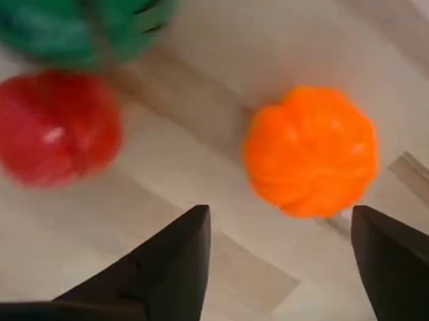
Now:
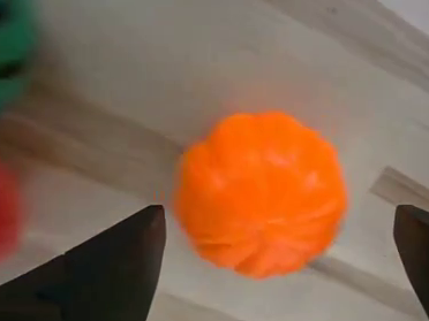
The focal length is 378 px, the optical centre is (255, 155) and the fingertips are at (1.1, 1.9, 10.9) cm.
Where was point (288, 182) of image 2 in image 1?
[341, 145]
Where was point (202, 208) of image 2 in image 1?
[271, 154]
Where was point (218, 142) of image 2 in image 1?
[292, 104]
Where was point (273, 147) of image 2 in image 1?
[333, 116]
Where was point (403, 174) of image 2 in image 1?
[415, 159]
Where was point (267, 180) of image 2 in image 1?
[326, 140]
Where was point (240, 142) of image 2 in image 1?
[309, 107]
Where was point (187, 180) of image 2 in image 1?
[260, 131]
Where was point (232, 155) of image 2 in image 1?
[302, 116]
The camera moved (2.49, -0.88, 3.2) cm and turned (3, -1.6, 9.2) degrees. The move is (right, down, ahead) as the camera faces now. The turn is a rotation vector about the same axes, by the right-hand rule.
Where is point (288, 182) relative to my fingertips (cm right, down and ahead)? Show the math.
In image 1: (341, 145)
Lens distortion: small
Without the rotation = (341, 145) rotated by (-3, 1.6, -9.2) degrees = (351, 150)
Shift in x = 351 - 288 = 63 px
Pixels from centre = 351 - 255 = 96 px
Depth = (focal length * move right - pixels from centre * move ahead) / shift = (378 * 2.49 - 96 * 3.2) / 63 = (941.22 - 307.2) / 63 = 634.02 / 63 = 10.1 cm
Right of the camera = (x - centre x) * depth / focal length = (288 - 255) * 10.1 / 378 = 0.9 cm
Down from the camera = (y - centre y) * depth / focal length = (182 - 155) * 10.1 / 378 = 0.7 cm
Offset = (right, down, depth) - fingertips = (0.9, 0.7, 10.1) - (1.1, 1.9, 10.9) = (-0.2, -1.2, -0.8) cm
Between the fingers? maybe
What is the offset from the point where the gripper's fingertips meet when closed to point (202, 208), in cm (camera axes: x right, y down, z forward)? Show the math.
In image 1: (271, 154)
Lens distortion: small
Without the rotation = (271, 154) rotated by (-3, 1.6, -9.2) degrees = (283, 170)
Shift in x = 283 - 202 = 81 px
Pixels from centre = 283 - 255 = 28 px
Depth = (focal length * move right - pixels from centre * move ahead) / shift = (378 * 2.49 - 28 * 3.2) / 81 = (941.22 - 89.6) / 81 = 851.62 / 81 = 10.5 cm
Right of the camera = (x - centre x) * depth / focal length = (202 - 255) * 10.5 / 378 = -1.5 cm
Down from the camera = (y - centre y) * depth / focal length = (208 - 155) * 10.5 / 378 = 1.5 cm
Offset = (right, down, depth) - fingertips = (-1.5, 1.5, 10.5) - (1.1, 1.9, 10.9) = (-2.6, -0.4, -0.4) cm
Between the fingers? maybe
